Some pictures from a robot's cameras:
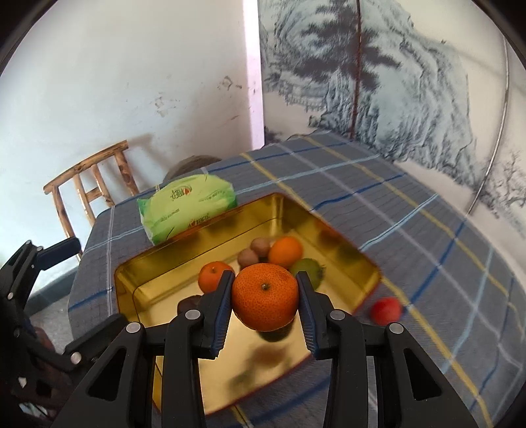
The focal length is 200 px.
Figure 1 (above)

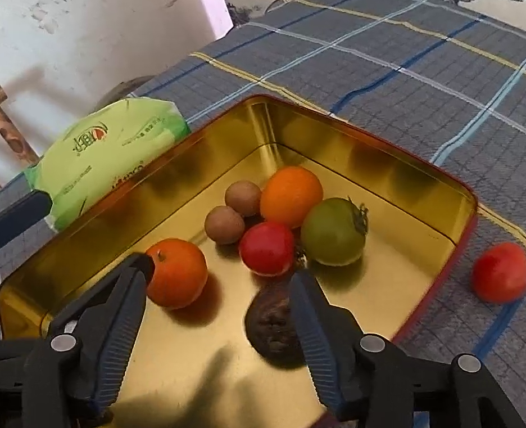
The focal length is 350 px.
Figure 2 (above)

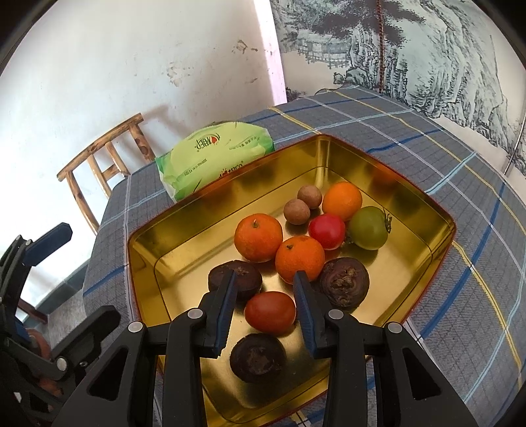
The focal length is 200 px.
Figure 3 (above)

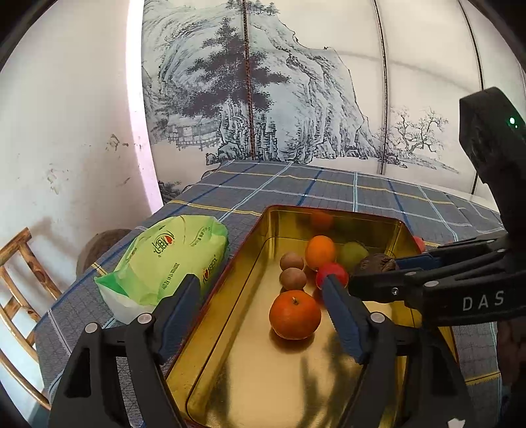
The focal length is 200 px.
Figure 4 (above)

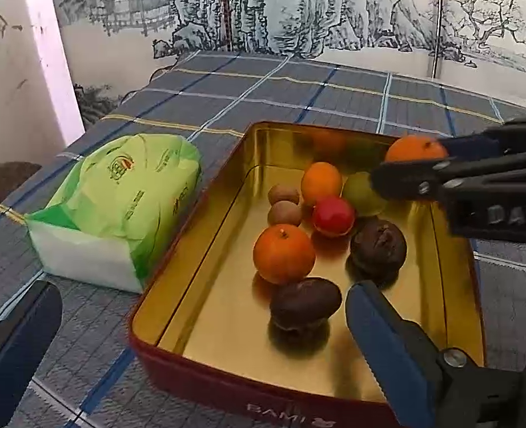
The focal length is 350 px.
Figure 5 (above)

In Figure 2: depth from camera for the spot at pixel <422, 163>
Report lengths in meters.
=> 0.169m.
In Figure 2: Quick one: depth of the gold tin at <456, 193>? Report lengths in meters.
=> 0.160m.
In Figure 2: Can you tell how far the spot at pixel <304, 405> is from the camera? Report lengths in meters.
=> 0.154m.
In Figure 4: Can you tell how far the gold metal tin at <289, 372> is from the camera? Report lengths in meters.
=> 0.122m.
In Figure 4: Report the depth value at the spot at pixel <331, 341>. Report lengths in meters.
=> 0.141m.
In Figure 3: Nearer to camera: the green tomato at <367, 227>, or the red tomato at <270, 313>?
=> The red tomato.
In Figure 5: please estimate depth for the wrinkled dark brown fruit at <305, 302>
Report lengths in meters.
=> 0.193m.
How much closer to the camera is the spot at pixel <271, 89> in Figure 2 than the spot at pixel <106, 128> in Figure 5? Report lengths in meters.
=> 0.088m.
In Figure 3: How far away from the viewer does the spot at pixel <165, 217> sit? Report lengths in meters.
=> 0.166m.
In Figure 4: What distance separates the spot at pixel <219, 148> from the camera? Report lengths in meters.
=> 0.745m.
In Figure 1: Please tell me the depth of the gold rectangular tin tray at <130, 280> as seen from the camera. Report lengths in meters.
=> 0.196m.
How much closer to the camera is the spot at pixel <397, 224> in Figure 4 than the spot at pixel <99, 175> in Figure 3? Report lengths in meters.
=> 0.332m.
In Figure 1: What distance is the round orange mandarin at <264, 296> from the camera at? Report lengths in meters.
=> 0.096m.
